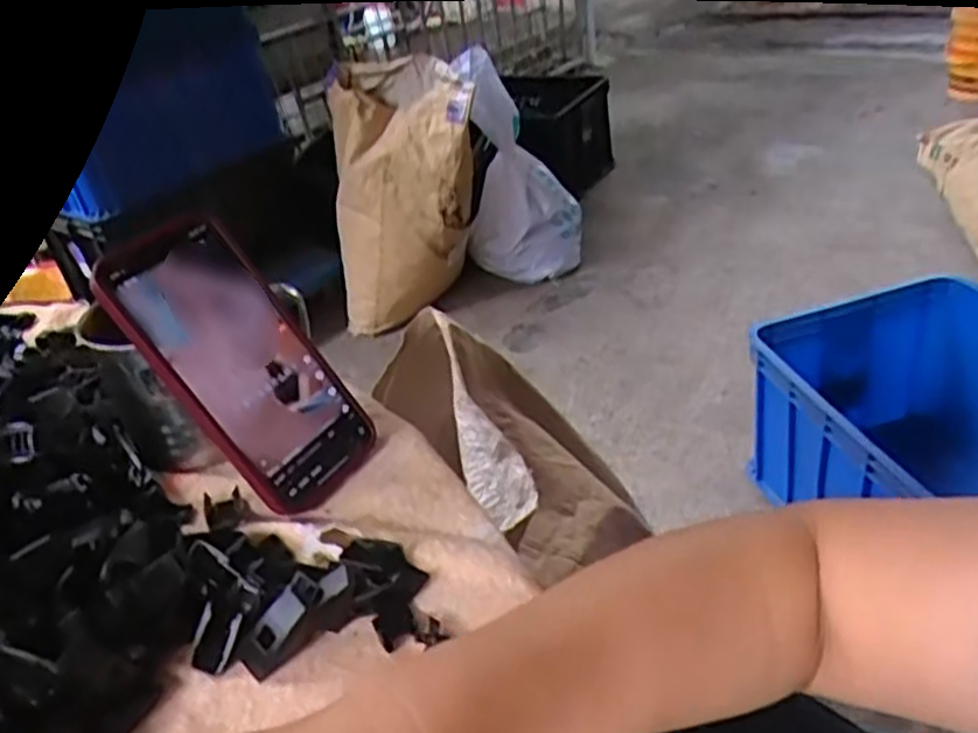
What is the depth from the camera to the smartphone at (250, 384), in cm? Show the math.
Edge pixels: (137, 237), (337, 488)
Physical size parallel to the image plane ≈ 16.6 cm
Size in the image = sqrt((337 - 137)^2 + (488 - 237)^2) = 321 px
Focal length ≈ 800 px
Distance from the camera = focal length * physical size / size in the image = 800 * 16.6 / 321 = 41.4 cm
